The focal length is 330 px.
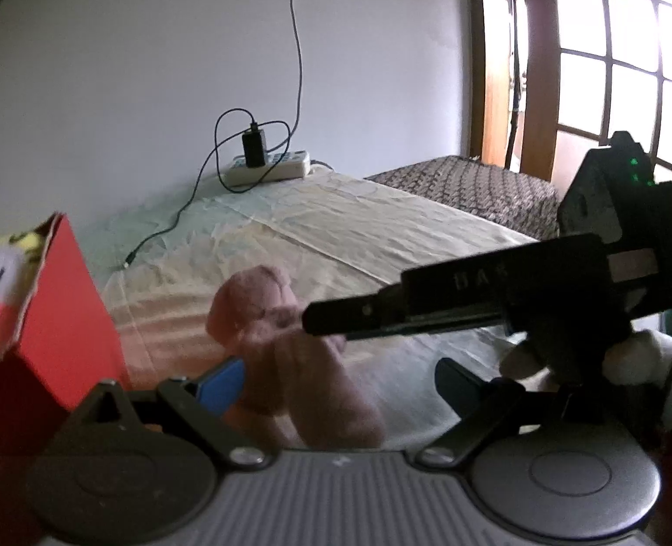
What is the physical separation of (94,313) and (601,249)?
31.1cm

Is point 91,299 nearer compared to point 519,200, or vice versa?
point 91,299

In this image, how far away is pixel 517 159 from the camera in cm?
122.7

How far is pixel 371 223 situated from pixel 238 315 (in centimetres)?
25.5

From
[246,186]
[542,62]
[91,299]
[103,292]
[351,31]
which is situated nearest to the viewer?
[91,299]

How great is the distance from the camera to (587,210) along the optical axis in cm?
12.5

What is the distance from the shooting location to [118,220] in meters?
0.54

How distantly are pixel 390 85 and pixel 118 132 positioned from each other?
2.473 ft

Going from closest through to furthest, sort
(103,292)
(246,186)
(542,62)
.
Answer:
(103,292)
(246,186)
(542,62)

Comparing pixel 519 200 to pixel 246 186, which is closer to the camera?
pixel 246 186

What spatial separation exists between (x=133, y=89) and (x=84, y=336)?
584 mm

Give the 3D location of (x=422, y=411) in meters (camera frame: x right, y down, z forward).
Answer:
(0.051, 0.081, 0.174)

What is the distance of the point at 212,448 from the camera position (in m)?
0.06

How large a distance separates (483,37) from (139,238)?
1306 mm

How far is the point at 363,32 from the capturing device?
726mm

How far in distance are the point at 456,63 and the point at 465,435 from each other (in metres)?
1.28

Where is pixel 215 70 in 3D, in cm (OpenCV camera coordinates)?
(-26.5, -44.5, 57.4)

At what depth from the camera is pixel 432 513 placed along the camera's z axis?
0.136 ft

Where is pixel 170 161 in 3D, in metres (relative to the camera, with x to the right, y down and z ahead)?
(-0.358, -0.243, 0.606)

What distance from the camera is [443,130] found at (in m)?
1.06

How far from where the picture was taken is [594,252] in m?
0.09

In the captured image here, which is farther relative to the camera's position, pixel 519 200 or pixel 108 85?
pixel 519 200

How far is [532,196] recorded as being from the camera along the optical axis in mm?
773
